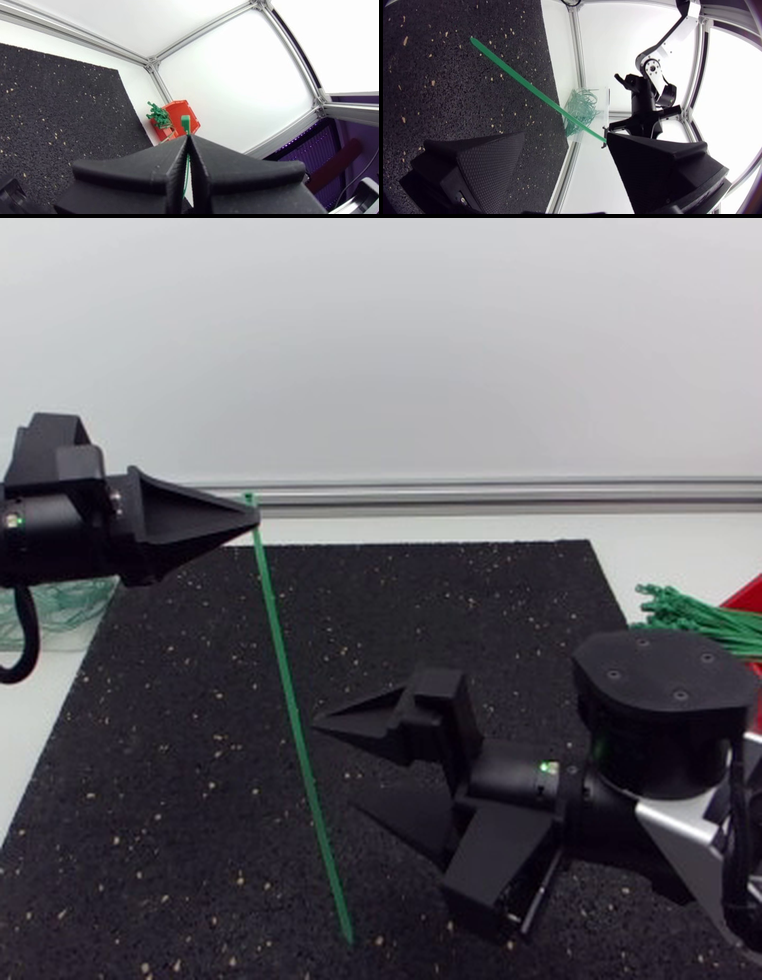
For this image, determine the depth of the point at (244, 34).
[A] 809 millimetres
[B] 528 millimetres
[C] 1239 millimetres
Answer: A
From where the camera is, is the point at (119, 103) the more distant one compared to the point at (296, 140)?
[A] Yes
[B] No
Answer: B
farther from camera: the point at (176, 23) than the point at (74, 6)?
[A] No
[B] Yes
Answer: B
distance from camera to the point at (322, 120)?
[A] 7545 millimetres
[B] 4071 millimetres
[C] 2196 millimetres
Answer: C
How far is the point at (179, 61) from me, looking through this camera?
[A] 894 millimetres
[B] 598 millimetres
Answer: A
